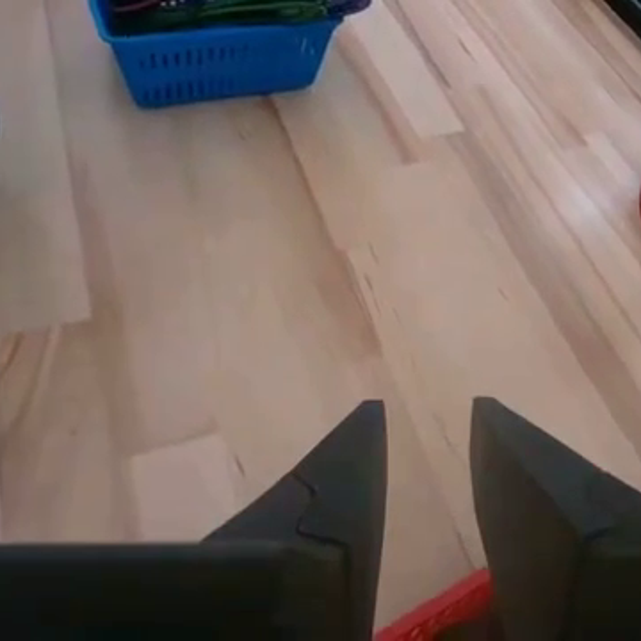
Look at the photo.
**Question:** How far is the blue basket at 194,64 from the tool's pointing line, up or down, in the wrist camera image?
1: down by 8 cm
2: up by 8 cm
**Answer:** 2

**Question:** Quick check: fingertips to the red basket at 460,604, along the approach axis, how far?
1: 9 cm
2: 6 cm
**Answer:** 2

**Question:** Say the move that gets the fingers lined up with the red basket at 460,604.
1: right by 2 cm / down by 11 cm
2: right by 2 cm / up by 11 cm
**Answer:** 1

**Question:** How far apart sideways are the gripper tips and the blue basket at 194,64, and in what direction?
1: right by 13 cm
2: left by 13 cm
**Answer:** 2

